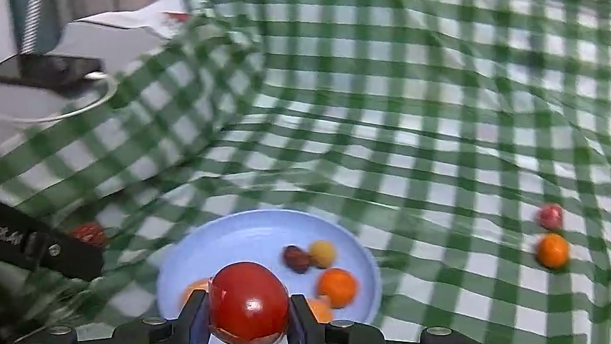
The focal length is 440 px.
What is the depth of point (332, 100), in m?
0.710
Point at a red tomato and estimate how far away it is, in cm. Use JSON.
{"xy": [249, 305], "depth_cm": 12.7}
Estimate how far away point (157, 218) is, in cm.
50.2
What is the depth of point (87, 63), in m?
0.500
